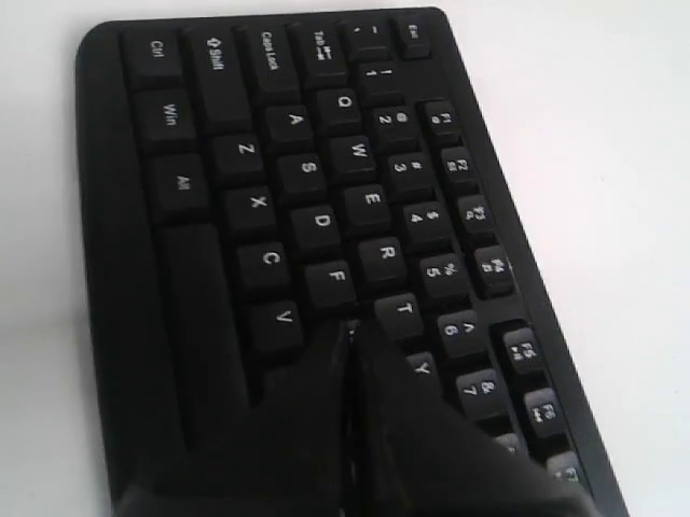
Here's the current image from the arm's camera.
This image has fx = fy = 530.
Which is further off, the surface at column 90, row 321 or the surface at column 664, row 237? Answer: the surface at column 664, row 237
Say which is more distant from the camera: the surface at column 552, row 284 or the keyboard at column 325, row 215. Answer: the surface at column 552, row 284
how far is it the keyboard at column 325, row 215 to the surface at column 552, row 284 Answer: approximately 10.2cm
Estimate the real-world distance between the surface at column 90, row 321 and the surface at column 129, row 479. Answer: approximately 5.0cm
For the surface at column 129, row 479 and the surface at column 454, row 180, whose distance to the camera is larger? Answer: the surface at column 454, row 180
